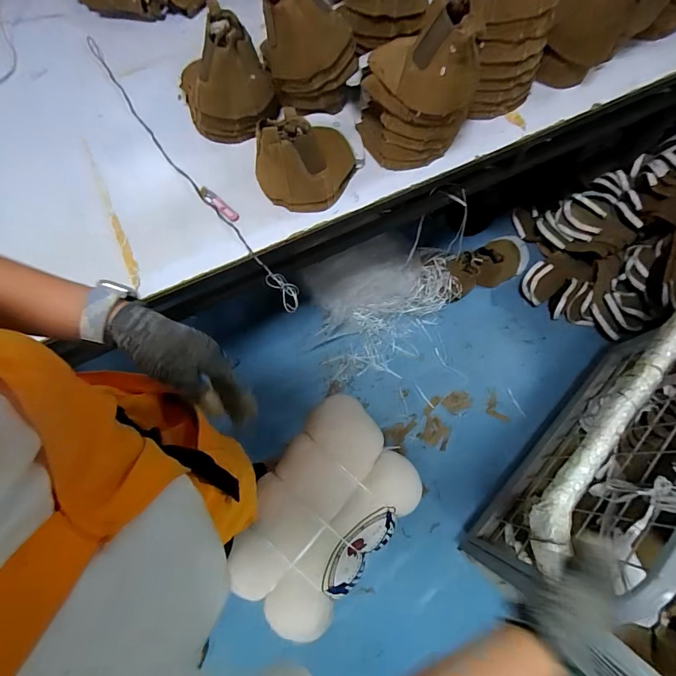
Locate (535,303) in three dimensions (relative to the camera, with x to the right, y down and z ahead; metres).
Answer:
(0.799, -0.141, 1.578)

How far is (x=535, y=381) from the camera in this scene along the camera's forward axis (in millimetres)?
1512

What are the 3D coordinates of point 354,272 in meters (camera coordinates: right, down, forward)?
(0.062, -0.253, 1.505)

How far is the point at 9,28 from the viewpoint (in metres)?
0.95

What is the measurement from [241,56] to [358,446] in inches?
32.58

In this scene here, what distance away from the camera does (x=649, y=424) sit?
0.88 m

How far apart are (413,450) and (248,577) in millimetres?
763

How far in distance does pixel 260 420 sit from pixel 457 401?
0.77m

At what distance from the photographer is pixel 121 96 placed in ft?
2.96

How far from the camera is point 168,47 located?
0.95 metres

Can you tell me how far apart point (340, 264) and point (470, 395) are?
71.0 centimetres

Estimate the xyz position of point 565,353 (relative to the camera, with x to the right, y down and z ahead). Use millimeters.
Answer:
(893, 61, 1534)

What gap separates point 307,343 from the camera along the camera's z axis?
154.1 cm

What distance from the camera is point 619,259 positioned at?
4.934ft

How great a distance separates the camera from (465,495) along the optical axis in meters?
1.36

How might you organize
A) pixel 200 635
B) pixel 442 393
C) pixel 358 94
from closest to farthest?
pixel 200 635, pixel 358 94, pixel 442 393

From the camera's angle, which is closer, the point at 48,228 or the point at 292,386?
the point at 48,228

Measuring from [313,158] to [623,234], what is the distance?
1374 millimetres

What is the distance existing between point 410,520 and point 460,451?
301 mm

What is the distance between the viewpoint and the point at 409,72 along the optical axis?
2.265 feet

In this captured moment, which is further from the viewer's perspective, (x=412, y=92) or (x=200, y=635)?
(x=412, y=92)

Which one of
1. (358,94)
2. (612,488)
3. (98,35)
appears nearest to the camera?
(612,488)

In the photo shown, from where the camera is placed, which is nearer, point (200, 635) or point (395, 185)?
point (200, 635)
